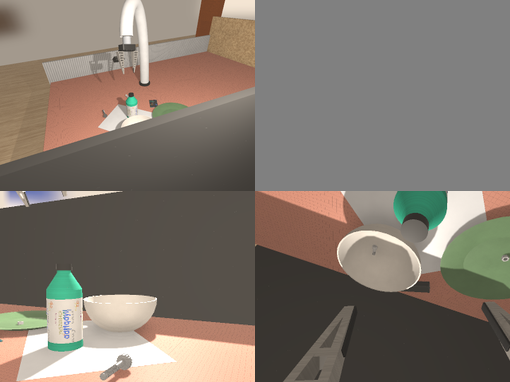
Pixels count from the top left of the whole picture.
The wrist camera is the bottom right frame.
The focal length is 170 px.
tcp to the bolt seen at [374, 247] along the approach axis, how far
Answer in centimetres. 31.8 centimetres.
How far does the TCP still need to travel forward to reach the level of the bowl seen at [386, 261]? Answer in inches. 13.2 inches.
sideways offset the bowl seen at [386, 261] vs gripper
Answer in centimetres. Left 4.1 centimetres.
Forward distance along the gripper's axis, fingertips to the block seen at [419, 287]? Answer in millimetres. 329 millimetres.
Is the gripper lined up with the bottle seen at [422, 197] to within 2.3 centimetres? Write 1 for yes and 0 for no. 0
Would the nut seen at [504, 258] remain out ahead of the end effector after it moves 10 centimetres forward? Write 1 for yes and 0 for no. 1
